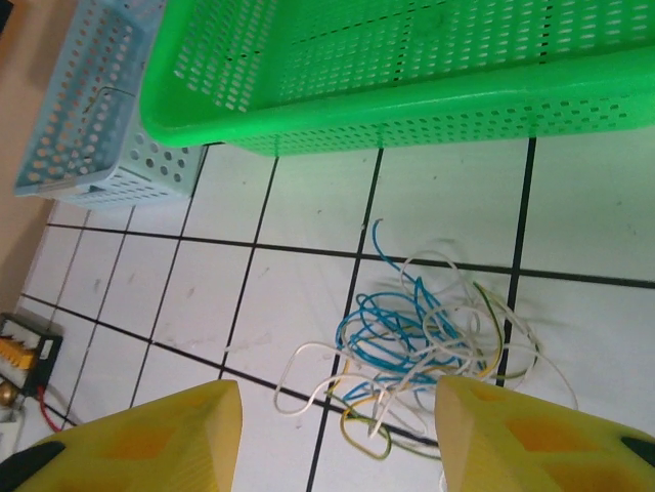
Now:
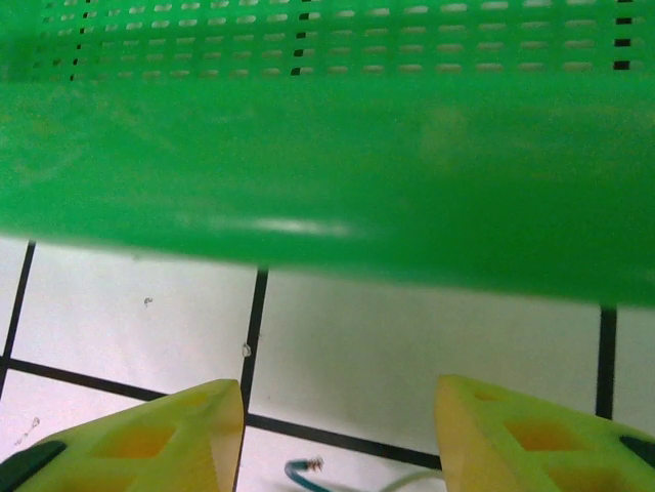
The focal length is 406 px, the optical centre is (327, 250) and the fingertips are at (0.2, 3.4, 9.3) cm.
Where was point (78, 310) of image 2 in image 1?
[287, 218]
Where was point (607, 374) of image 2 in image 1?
[522, 226]
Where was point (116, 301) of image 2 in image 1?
[305, 213]
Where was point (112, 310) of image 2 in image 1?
[303, 217]
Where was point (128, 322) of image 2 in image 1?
[309, 221]
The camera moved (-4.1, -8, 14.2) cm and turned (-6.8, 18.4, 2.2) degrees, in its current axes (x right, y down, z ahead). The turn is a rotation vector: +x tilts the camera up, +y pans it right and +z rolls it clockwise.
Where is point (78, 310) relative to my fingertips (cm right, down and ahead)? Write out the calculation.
In image 1: (287, 218)
Lens distortion: small
Without the rotation = (287, 218) rotated by (6.8, -18.4, -2.2) degrees = (141, 168)
Disparity in y = 168 - 310 = -142 px
Pixels from centre = 168 - 250 = -82 px
Depth = (focal length × move down - pixels from centre × move ahead) / disparity = (406 × (-8) - (-82) × 14.2) / (-142) = (-3248 - (-1164.4)) / (-142) = -2083.6 / (-142) = 14.7 cm
Right of the camera = (x - centre x) × depth / focal length = (78 - 327) × 14.7 / 406 = -9.0 cm
Down from the camera = (y - centre y) × depth / focal length = (310 - 250) × 14.7 / 406 = 2.2 cm
From the fingertips = (right, down, depth) - fingertips = (-9.0, 2.2, 14.7) - (0.2, 3.4, 9.3) = (-9.2, -1.2, 5.4) cm
Is that point where the fingertips would close? no
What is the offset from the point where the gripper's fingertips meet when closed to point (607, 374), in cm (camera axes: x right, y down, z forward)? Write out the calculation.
In image 1: (522, 226)
Lens distortion: small
Without the rotation = (522, 226) rotated by (6.8, -18.4, -2.2) degrees = (378, 177)
Disparity in x = 378 - 607 = -229 px
Pixels from centre = 378 - 327 = 51 px
Depth = (focal length × move right - pixels from centre × move ahead) / disparity = (406 × (-4.1) - 51 × 14.2) / (-229) = (-1664.6 - 724.2) / (-229) = -2388.8 / (-229) = 10.4 cm
Right of the camera = (x - centre x) × depth / focal length = (607 - 327) × 10.4 / 406 = 7.2 cm
Down from the camera = (y - centre y) × depth / focal length = (374 - 250) × 10.4 / 406 = 3.2 cm
From the fingertips = (right, down, depth) - fingertips = (7.2, 3.2, 10.4) - (0.2, 3.4, 9.3) = (7.0, -0.2, 1.1) cm
Is that point where the fingertips would close? no
